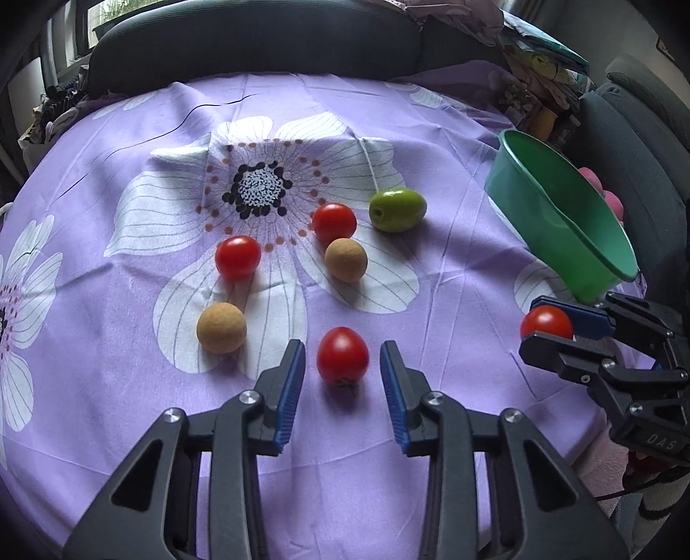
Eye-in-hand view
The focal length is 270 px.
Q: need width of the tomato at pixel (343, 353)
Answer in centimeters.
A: Around 2.3 centimetres
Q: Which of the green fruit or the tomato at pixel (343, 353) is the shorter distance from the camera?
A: The tomato
